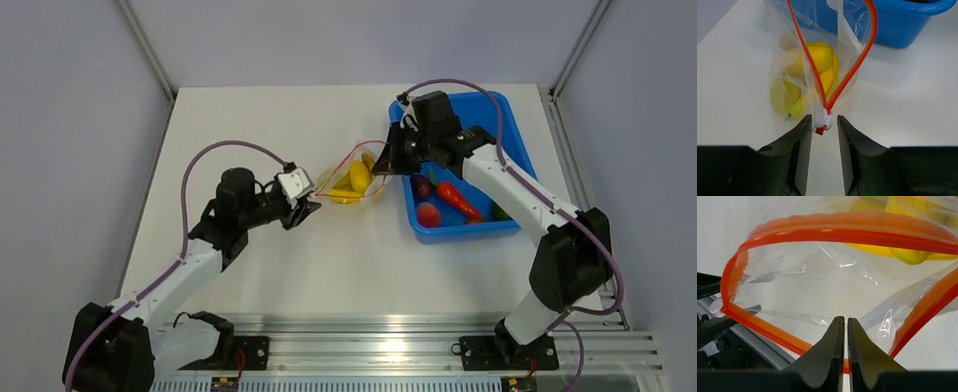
Operator: How far should the hand move laterally to line up with the zip-top bag seen at (832, 273)?
1. left 2.0 centimeters
2. right 2.0 centimeters
Robot: 1
Operator: With 14 centimeters more along my pointing direction, would I still be short of the zip-top bag seen at (832, 273)?
1. Yes
2. No
Robot: 1
